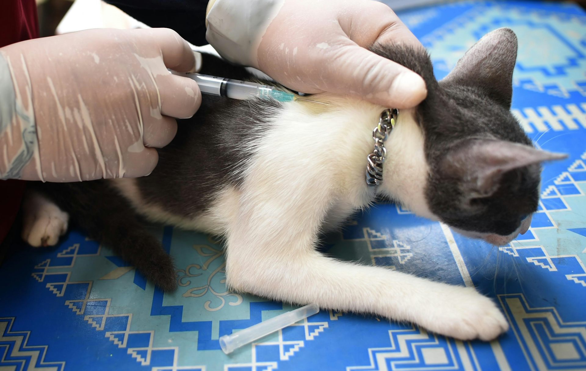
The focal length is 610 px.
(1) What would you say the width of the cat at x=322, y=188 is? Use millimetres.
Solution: 102 millimetres
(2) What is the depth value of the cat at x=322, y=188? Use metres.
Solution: 0.30 metres
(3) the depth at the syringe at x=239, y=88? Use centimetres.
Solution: 31 centimetres
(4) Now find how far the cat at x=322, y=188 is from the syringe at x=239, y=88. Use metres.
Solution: 0.07 metres
